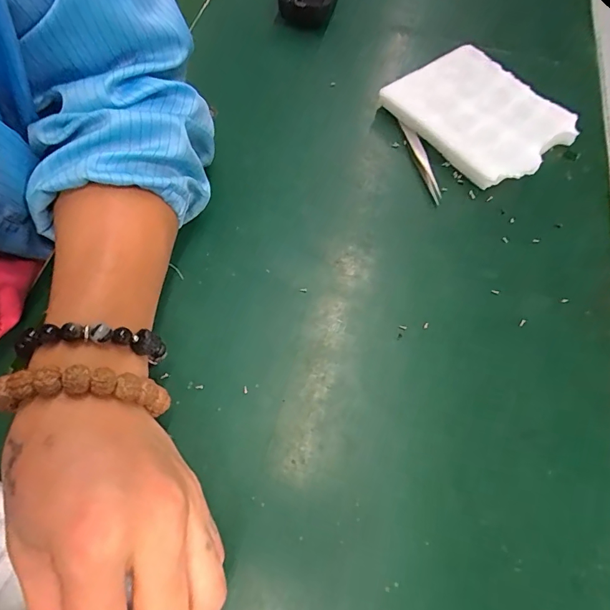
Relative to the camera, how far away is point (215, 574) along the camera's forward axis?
18.3 cm

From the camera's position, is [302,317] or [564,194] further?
[564,194]

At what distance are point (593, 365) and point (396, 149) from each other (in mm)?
217

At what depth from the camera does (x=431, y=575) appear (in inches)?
8.59

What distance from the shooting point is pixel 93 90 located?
8.98 inches

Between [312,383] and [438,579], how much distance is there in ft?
0.402

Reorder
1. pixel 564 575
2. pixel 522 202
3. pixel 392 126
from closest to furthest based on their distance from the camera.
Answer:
pixel 564 575, pixel 522 202, pixel 392 126

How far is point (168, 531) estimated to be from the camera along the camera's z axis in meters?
0.166

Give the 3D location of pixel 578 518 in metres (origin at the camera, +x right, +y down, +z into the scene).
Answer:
(0.152, 0.118, 0.231)

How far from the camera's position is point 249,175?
0.343 meters

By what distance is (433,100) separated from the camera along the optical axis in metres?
0.349

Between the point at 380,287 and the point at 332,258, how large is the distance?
3.9 centimetres

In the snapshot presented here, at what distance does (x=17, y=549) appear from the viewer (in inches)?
6.71

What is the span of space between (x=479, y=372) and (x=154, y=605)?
8.28 inches

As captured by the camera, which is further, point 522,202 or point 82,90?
point 522,202

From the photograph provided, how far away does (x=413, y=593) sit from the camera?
21.5 centimetres

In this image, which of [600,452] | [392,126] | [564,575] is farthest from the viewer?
[392,126]

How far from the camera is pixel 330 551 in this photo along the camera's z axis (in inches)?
8.81

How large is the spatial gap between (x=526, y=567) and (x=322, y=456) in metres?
0.120

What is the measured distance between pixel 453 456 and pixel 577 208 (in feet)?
0.713

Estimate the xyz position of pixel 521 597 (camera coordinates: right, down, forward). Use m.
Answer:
(0.111, 0.151, 0.215)

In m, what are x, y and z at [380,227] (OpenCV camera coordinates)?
(0.057, -0.058, 0.313)

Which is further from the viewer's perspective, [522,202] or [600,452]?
[522,202]
